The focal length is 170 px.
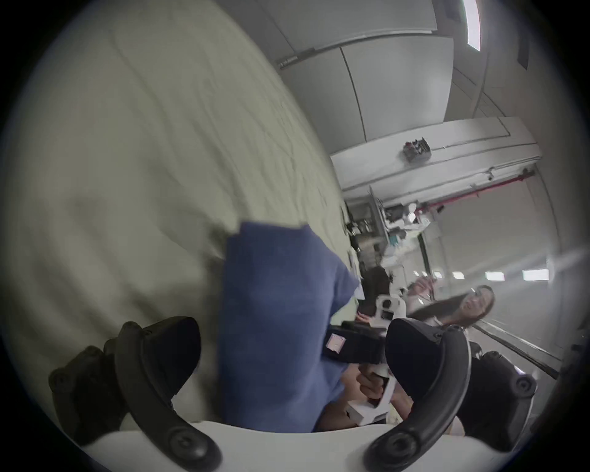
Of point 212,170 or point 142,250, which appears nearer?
point 142,250

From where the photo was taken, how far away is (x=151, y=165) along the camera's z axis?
69mm

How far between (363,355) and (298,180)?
29.0cm

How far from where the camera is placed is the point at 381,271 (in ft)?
2.785

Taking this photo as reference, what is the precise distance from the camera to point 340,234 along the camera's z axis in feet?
2.006

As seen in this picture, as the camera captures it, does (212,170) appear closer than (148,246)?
No

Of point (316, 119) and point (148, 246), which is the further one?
point (316, 119)

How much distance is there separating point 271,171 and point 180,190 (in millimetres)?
140

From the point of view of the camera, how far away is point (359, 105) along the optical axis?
4.032ft

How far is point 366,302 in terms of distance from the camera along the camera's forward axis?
0.759 meters

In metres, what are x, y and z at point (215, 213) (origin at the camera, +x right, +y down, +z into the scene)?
(-0.055, -0.016, 0.112)

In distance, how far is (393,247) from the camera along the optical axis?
7.342 feet

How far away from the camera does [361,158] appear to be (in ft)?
7.702

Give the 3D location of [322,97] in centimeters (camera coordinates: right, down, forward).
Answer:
(22.9, -116.0, 113.8)

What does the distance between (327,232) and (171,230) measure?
0.376m

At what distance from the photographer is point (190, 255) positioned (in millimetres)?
88

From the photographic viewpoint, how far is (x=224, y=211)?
0.397ft

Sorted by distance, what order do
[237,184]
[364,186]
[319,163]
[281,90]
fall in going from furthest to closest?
[364,186]
[319,163]
[281,90]
[237,184]

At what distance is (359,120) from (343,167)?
1.060m

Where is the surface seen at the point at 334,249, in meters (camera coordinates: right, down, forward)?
(0.108, 0.035, 0.469)

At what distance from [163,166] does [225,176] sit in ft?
0.182

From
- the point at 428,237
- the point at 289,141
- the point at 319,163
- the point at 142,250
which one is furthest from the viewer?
the point at 428,237

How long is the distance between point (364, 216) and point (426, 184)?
111.5 centimetres
